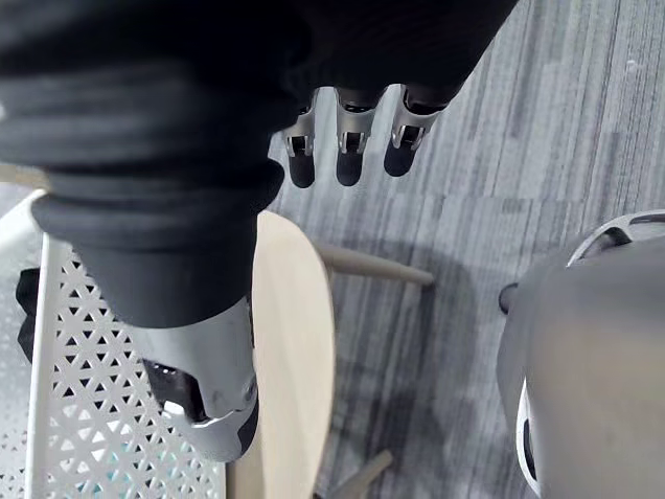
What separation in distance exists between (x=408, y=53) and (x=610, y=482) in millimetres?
177

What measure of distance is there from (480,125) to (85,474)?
27.79 inches

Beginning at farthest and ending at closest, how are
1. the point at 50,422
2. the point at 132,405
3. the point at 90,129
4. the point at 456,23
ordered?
1. the point at 132,405
2. the point at 50,422
3. the point at 456,23
4. the point at 90,129

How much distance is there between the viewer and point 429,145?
651 mm

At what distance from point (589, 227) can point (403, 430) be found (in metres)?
0.463

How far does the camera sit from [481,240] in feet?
1.875

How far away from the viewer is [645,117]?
486mm

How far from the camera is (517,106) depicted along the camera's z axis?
580 mm

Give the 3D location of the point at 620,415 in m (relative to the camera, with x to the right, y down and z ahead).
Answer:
(0.121, 0.070, 0.131)

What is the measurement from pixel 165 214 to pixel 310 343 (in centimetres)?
20.8

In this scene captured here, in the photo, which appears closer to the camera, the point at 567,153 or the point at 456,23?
the point at 456,23

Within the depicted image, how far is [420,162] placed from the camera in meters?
0.654

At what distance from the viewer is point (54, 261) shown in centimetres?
18.3

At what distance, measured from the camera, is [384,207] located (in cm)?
67.8

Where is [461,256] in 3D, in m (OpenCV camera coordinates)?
(0.235, 0.013, 0.583)

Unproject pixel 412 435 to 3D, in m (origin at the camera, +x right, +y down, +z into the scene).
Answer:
(0.146, 0.341, 0.569)

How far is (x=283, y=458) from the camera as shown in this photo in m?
0.233

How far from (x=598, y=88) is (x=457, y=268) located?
1.188 ft

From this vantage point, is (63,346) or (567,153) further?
(567,153)

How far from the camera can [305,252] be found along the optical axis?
0.253 meters

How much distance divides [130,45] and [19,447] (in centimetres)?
46.4

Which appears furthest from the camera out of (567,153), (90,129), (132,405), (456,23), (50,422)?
(567,153)

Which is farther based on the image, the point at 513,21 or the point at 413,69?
the point at 513,21
